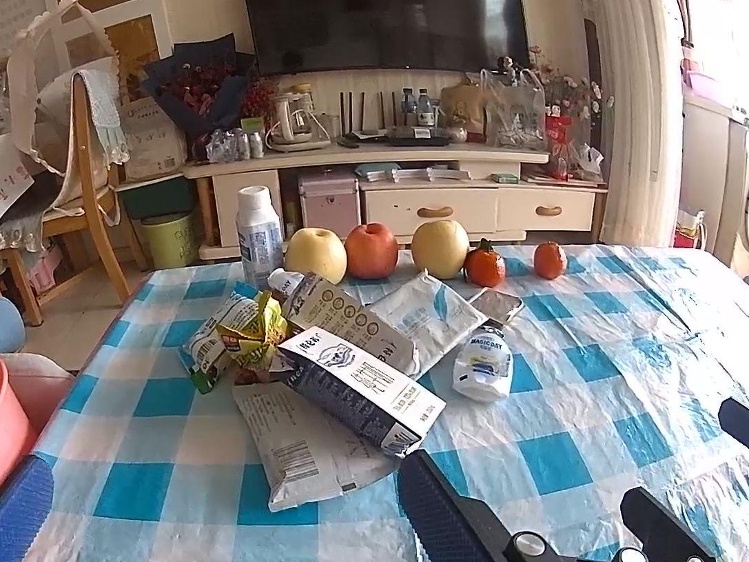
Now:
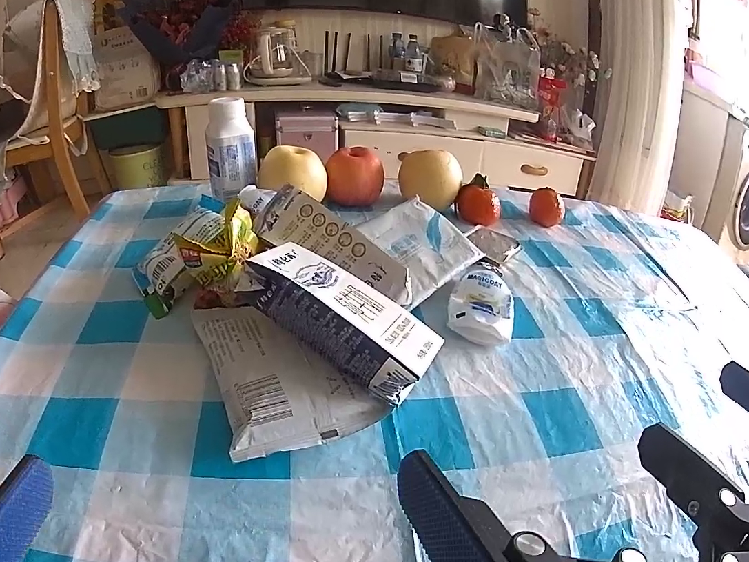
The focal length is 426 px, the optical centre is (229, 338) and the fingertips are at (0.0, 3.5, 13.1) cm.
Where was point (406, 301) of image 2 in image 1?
[414, 371]
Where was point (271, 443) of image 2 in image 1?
[302, 495]
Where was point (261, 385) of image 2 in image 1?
[293, 449]
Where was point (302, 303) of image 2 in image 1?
[324, 381]
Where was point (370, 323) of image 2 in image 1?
[381, 395]
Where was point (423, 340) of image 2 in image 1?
[426, 405]
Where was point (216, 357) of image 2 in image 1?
[255, 427]
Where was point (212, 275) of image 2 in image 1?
[249, 357]
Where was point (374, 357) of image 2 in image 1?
[383, 423]
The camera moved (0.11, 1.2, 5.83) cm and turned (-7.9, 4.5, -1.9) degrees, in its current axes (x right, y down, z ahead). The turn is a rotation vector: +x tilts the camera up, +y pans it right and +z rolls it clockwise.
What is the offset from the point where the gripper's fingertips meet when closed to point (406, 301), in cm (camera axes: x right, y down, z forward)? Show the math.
Match in image 1: (414, 371)
Lens distortion: too large to triangulate
Depth by eye ≈ 28.3 cm
Right of the camera ≈ 12.6 cm
Down from the camera ≈ -2.6 cm
Offset = (right, down, depth) − fingertips = (12.6, -2.6, 28.3) − (0.0, 3.5, 13.1) = (12.6, -6.1, 15.2) cm
If I closed now, would that point be between the fingertips? no
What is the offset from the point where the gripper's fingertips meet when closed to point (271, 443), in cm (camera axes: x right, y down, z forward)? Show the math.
Match in image 1: (302, 495)
Lens distortion: too large to triangulate
Depth by eye ≈ 22.5 cm
Right of the camera ≈ 2.3 cm
Down from the camera ≈ 5.7 cm
Offset = (right, down, depth) − fingertips = (2.3, 5.7, 22.5) − (0.0, 3.5, 13.1) = (2.3, 2.2, 9.4) cm
If I closed now, would that point be between the fingertips? no
